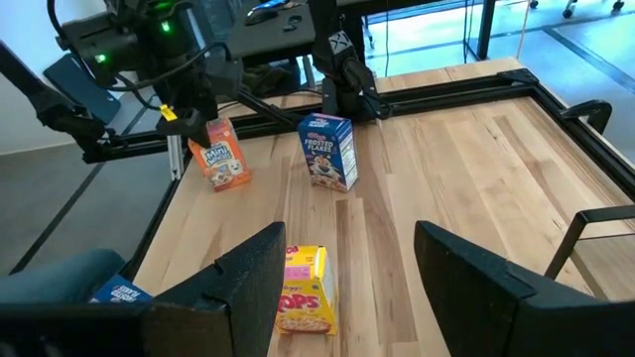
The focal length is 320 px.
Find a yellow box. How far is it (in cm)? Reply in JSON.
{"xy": [305, 316], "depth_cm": 35.3}
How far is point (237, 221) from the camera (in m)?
0.54
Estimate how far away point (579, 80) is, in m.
2.14
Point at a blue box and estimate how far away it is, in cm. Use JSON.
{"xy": [117, 292], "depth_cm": 32.6}
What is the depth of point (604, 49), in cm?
236.9
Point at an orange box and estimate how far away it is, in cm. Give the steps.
Pixel: (221, 159)
Endpoints: (198, 163), (239, 147)
Span in the image = √((239 - 198)² + (163 - 147)²) = 44 px
Actual span ≈ 7.5 cm
Depth = focal length · actual span / span in the image = 320 · 7.5 / 44 = 54.5 cm
